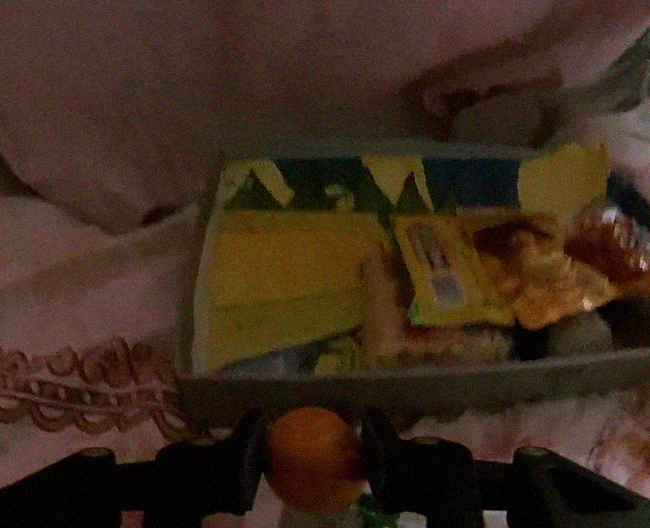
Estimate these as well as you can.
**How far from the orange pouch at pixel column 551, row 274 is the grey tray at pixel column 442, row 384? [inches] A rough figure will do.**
4 inches.

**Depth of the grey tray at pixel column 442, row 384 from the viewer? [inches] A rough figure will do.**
9 inches.

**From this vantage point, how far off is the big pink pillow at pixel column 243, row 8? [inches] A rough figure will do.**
18 inches.

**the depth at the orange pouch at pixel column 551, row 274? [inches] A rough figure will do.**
10 inches.

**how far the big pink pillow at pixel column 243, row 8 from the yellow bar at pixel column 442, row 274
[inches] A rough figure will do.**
14 inches.

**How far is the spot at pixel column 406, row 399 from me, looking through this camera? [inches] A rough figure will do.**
9 inches.

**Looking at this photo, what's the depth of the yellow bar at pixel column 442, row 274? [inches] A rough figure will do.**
10 inches.

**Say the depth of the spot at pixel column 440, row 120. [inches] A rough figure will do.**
23 inches.

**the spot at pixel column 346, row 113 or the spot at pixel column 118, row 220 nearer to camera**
The spot at pixel column 118, row 220.

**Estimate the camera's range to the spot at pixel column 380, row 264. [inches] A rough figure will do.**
12 inches.

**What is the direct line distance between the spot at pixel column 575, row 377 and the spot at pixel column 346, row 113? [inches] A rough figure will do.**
16 inches.

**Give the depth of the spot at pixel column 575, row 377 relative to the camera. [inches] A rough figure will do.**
9 inches.

